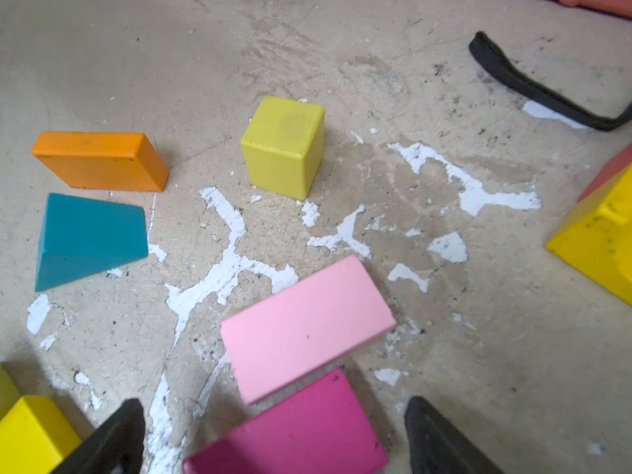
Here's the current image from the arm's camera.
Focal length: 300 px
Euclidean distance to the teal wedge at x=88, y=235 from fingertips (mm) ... 107
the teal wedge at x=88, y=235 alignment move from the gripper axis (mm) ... 81 to the left and 31 up
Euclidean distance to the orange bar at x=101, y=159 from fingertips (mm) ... 129
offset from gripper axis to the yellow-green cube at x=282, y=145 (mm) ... 6 to the right and 66 up
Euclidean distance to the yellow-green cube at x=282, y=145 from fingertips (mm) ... 96
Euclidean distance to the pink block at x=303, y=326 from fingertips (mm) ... 30
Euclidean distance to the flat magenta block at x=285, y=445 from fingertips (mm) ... 11
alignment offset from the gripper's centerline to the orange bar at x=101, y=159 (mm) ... 79 to the left and 58 up
